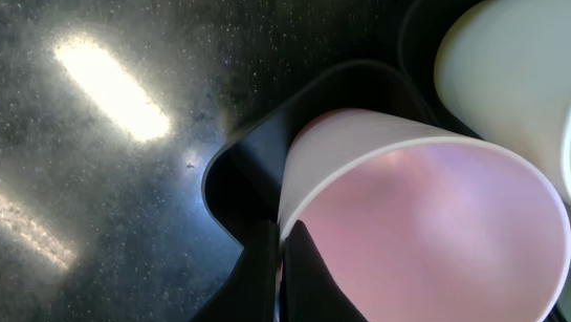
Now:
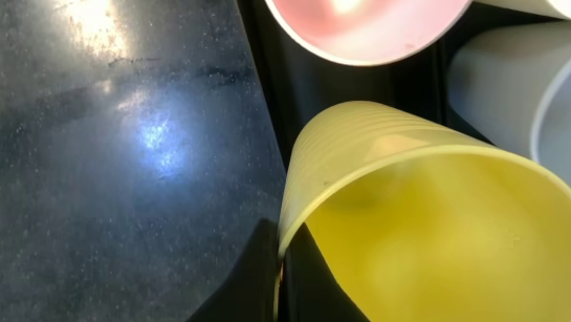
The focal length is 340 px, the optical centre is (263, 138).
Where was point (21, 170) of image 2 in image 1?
out of view
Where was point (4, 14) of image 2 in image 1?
[48, 284]
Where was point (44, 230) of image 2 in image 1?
out of view
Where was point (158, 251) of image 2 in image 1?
out of view
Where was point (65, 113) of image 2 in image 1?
out of view
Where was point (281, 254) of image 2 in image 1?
on the gripper
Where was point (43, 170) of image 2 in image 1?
out of view
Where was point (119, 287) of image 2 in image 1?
out of view
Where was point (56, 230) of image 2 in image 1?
out of view
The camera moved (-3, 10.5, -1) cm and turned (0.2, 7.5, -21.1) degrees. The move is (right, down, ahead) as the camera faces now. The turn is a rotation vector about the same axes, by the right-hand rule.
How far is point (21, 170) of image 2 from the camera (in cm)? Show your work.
In image 1: out of view, so can't triangulate
Estimated depth ≈ 22.5 cm
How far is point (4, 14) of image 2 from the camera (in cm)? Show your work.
In image 1: (48, 284)
Lens distortion: small
Corrected for the turn = (48, 284) rotated by (-0.2, -7.5, 21.1) degrees = (-65, 196)
Shift in y = 196 - 14 = 182 px
Pixels from centre = 196 - 138 = 58 px
Depth = (focal length × move down - pixels from centre × move ahead) / shift = (340 × 10.5 - 58 × (-1)) / 182 = (3570 - (-58)) / 182 = 3628 / 182 = 19.9 cm
